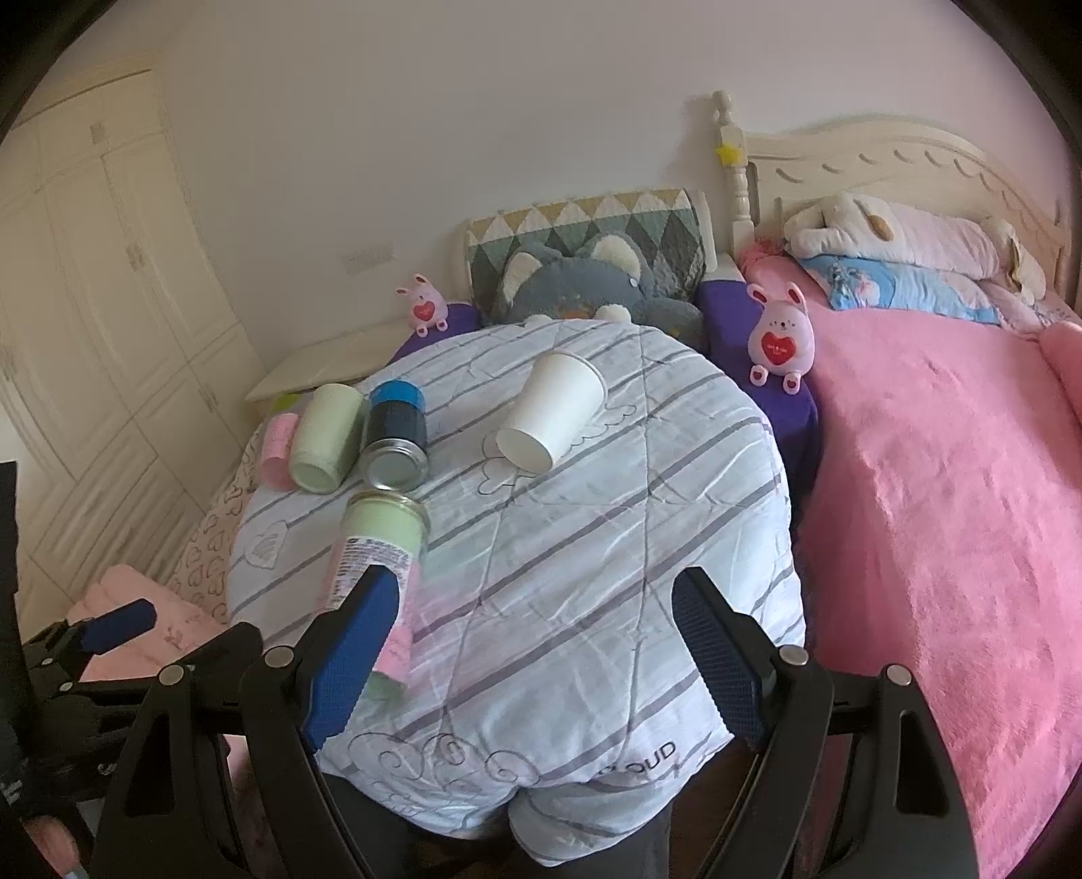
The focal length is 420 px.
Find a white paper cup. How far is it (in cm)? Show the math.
Position in the image: (565, 392)
Edges: (524, 469), (582, 358)
Apparent size = sqrt((582 - 524)^2 + (469 - 358)^2) = 125 px
Physical size: about 10.5 cm
Depth = focal length * physical size / apparent size = 420 * 10.5 / 125 = 35.3 cm
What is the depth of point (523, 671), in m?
0.22
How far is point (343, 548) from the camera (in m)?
0.24
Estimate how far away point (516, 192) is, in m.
1.10
